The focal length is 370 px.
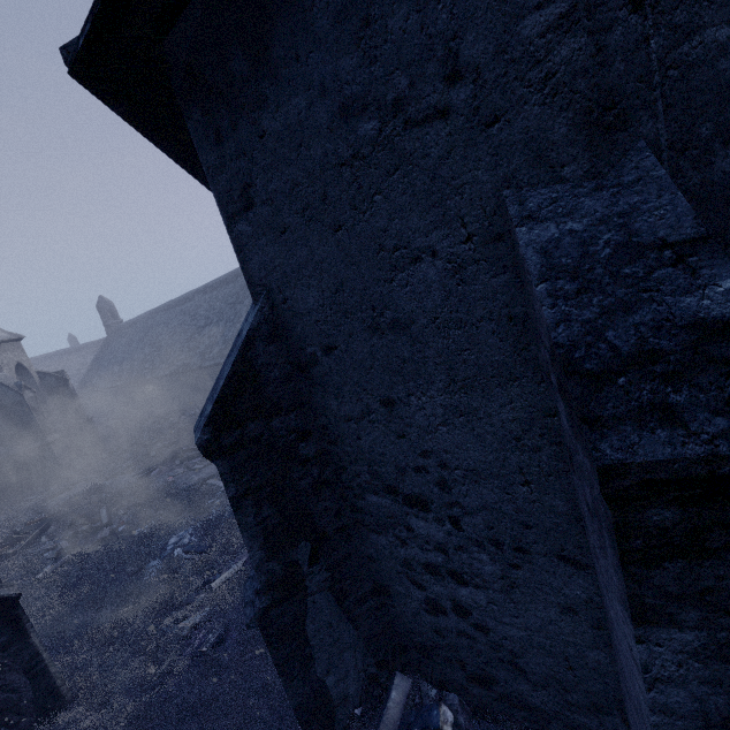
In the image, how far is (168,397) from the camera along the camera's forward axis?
3032cm

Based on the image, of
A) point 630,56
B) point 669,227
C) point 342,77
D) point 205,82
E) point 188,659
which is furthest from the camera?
point 188,659

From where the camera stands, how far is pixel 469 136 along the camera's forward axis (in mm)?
2125

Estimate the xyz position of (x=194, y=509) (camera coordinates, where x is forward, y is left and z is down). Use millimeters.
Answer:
(10659, 4950, 4189)

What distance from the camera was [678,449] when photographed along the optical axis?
1.26 m

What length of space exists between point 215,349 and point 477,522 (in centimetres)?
2504

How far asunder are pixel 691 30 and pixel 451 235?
147 cm

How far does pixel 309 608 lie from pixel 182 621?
4502mm

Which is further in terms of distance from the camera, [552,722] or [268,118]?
[552,722]

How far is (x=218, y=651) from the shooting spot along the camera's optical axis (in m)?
5.63

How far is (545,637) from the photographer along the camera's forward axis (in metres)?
3.10

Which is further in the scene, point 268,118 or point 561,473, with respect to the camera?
point 268,118

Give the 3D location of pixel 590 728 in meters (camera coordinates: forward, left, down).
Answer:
(3.18, -1.95, 3.15)

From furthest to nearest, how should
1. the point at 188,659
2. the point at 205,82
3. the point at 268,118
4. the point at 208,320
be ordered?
1. the point at 208,320
2. the point at 188,659
3. the point at 205,82
4. the point at 268,118

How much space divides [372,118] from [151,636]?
836 cm

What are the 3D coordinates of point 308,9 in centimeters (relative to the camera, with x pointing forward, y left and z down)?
(238, 37, -229)

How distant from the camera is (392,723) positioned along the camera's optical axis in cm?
389

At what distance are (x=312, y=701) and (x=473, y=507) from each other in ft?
9.60

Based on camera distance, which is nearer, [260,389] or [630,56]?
[630,56]

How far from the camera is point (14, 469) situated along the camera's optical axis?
17534 millimetres

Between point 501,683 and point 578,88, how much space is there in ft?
15.9

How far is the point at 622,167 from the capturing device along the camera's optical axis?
185 cm

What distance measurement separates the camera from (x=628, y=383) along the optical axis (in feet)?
4.63
